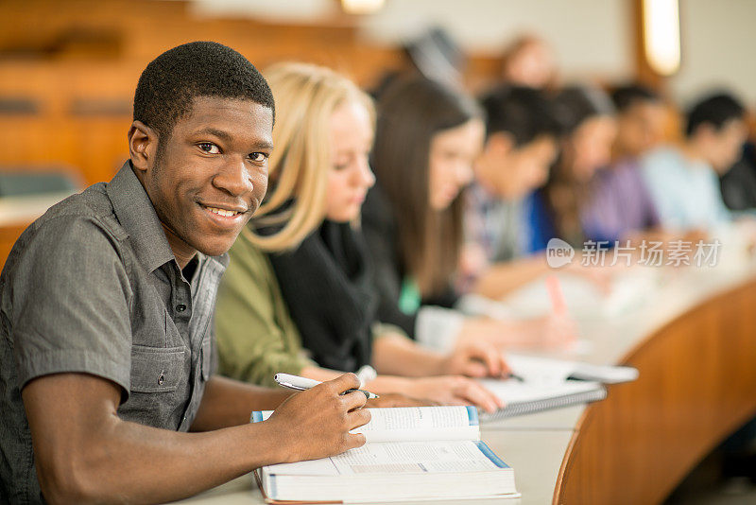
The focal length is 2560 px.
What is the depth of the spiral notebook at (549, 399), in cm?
323.0
